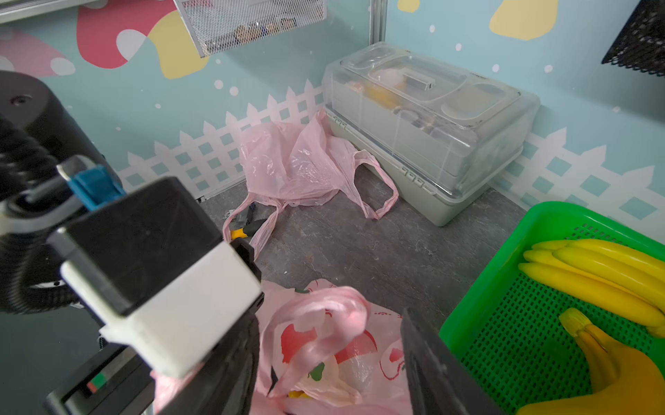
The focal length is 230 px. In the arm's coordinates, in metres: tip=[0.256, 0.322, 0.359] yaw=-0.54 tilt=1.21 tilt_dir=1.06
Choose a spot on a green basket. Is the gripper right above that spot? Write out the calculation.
Green basket: pixel (504, 334)
Spot straight below the gripper: (348, 403)
Gap right in the picture: about 0.258 m
Gap up in the picture: about 0.080 m
Picture right, in the arm's axes = (cos(yaw), sin(yaw)) = (cos(-0.54), sin(-0.54)) = (0.858, -0.514)
Picture up, in the arm's axes = (-sin(yaw), cos(yaw)) = (0.514, 0.858)
Move = gap right * picture right + gap up * picture up = 0.258 * (0.858, -0.514) + 0.080 * (0.514, 0.858) = (0.262, -0.064) m
Goal = tip + move = (0.256, 0.322) + (0.262, -0.064) = (0.518, 0.258) m
Length of the move = sqrt(0.262^2 + (-0.064)^2) = 0.270 m
Lined up (within 0.02 m)? 0.270 >= 0.02, so no
